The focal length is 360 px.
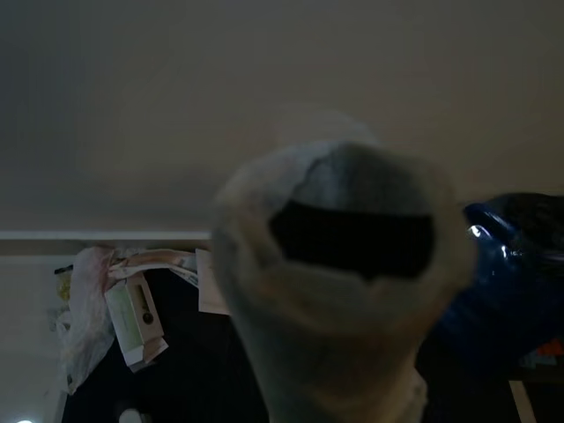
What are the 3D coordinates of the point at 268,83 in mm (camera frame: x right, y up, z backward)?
(-19, 140, -400)

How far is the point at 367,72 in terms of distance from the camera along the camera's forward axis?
15.39 inches

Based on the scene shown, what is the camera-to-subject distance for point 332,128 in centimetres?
47.4

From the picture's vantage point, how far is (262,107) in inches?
17.10

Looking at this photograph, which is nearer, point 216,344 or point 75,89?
point 75,89

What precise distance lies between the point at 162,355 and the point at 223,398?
15.3cm

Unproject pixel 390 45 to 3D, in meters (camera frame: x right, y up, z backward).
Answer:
(0.106, 0.164, -0.360)

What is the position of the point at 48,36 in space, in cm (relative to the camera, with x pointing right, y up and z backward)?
(-22.2, 16.2, -33.5)

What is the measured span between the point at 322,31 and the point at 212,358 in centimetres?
65.1

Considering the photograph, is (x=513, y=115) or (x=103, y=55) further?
(x=513, y=115)

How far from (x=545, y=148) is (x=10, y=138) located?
0.749 m

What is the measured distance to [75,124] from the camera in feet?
1.466

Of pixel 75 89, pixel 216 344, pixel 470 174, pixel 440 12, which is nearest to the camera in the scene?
pixel 440 12

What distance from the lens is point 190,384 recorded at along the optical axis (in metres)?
0.717

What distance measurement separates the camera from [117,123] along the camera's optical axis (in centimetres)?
44.9

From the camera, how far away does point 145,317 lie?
0.742 meters

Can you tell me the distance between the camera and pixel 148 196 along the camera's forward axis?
629mm

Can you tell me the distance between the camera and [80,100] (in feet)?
1.345

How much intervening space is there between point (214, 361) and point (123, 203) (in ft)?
1.213

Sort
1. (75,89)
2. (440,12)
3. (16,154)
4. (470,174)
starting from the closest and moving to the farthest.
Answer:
(440,12) → (75,89) → (16,154) → (470,174)

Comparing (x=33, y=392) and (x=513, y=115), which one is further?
(x=33, y=392)

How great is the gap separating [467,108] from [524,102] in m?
0.068

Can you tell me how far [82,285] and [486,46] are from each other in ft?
2.571
